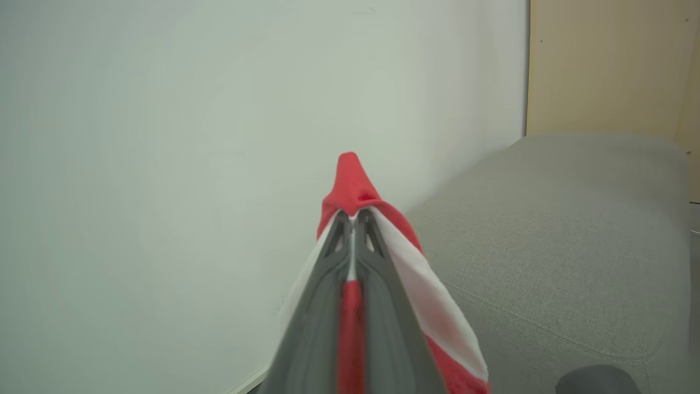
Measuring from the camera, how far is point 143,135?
0.437m

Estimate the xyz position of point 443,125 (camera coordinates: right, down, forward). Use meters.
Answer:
(0.346, -0.311, 0.993)

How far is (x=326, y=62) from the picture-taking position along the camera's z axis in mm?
633

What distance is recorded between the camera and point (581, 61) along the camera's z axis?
3.393ft

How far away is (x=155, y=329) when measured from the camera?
502mm

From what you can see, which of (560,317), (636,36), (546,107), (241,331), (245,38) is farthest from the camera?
(546,107)

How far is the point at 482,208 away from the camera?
0.690 metres

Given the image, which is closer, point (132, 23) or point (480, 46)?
point (132, 23)

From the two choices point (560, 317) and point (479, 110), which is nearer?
point (560, 317)

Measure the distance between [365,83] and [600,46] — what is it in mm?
1006

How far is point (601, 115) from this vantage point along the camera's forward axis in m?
1.093

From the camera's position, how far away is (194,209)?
513 millimetres

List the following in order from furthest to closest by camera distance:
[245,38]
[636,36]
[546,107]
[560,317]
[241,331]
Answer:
[546,107], [636,36], [241,331], [245,38], [560,317]

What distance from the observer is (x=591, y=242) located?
493mm

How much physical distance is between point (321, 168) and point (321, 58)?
26.1 cm

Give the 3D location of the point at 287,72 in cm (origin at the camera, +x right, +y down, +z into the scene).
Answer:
(-14.2, -29.9, 57.7)

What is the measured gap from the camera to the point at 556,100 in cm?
117.7

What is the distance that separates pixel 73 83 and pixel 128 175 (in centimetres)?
15.2

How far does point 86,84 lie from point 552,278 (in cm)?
80.9

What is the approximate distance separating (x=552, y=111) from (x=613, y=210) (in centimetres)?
85.0

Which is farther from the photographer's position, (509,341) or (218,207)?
(218,207)

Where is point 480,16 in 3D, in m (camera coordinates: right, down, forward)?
(0.507, -0.756, 1.009)

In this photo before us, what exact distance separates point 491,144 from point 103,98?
139.9 centimetres
